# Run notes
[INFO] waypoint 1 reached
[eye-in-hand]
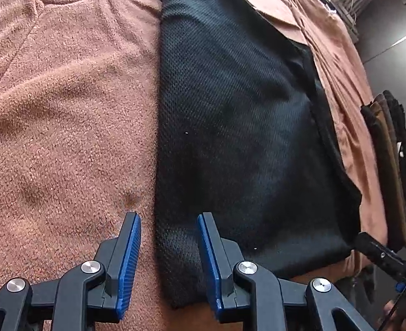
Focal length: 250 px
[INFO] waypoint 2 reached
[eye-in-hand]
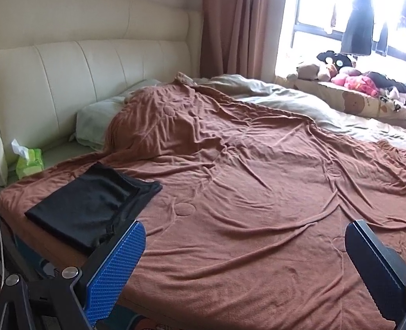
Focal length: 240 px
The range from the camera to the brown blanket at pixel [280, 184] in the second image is 71.1 cm.
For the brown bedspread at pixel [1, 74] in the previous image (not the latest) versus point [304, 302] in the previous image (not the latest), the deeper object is the brown bedspread at pixel [1, 74] in the previous image (not the latest).
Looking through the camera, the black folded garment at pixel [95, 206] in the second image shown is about 53.0 cm away.
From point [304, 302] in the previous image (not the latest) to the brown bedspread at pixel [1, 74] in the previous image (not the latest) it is 18.3 cm.
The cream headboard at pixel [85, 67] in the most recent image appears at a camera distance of 82.6 cm.
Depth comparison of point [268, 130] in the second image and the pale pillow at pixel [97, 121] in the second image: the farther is point [268, 130] in the second image.
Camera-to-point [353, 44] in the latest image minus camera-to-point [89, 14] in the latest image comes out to 76.0 cm.
